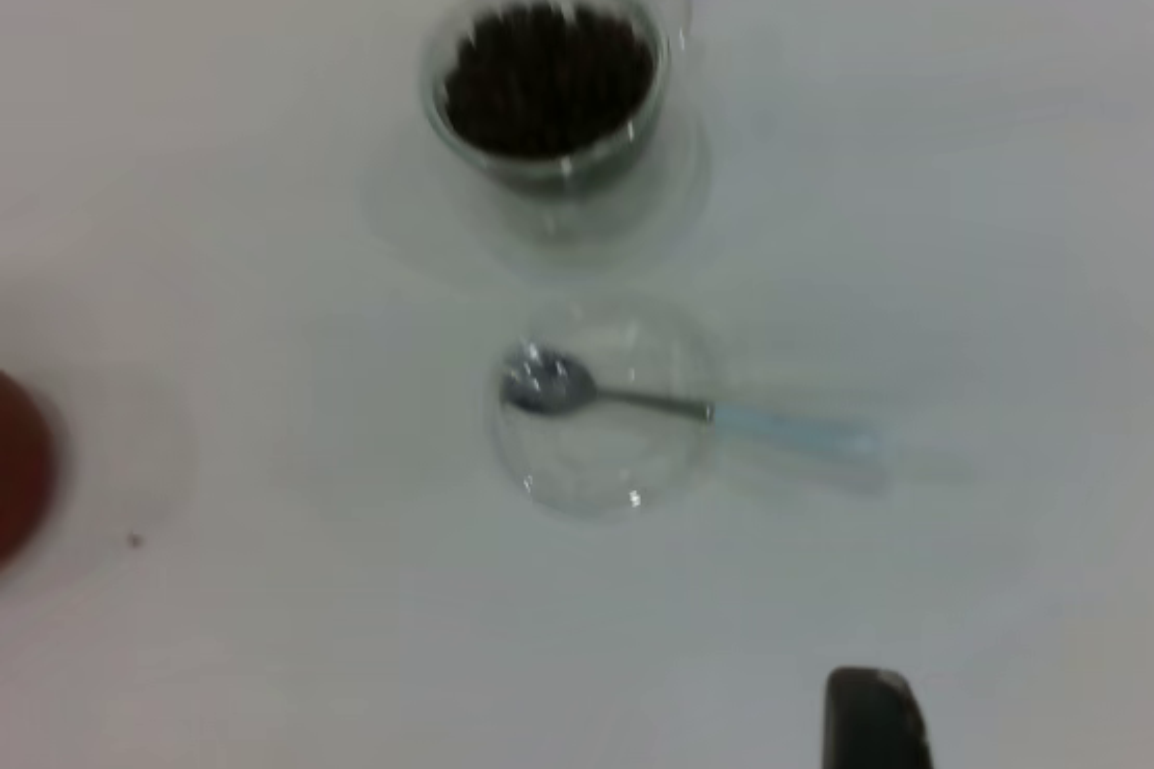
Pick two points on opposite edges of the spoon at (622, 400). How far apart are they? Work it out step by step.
Real size ≈ 12.8 cm
Edges: (501, 370), (839, 456)
Size in pixels = √((839 − 501)² + (456 − 370)²) = 349 px
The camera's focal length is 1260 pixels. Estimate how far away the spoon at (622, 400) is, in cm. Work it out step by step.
Depth = focal length × real size ÷ size in pixels = 1260 × 12.8 ÷ 349 = 46.2 cm
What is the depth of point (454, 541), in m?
0.445
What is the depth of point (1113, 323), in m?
0.442
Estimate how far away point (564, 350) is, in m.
0.468
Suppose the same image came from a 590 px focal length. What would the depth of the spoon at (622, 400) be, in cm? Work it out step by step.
Depth = focal length × real size ÷ size in pixels = 590 × 12.8 ÷ 349 = 21.6 cm
